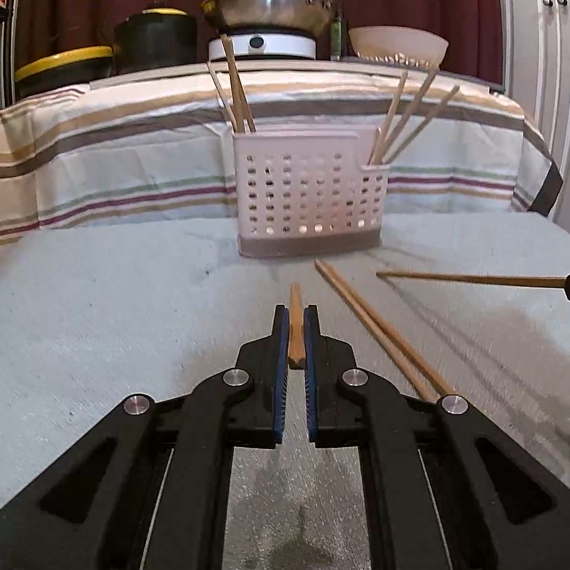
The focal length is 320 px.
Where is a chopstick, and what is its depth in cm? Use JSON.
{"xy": [395, 345], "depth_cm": 25.1}
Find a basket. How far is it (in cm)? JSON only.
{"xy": [309, 196], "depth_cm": 36.2}
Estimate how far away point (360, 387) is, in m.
0.074
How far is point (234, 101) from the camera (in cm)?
29.5
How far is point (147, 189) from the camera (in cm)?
54.9
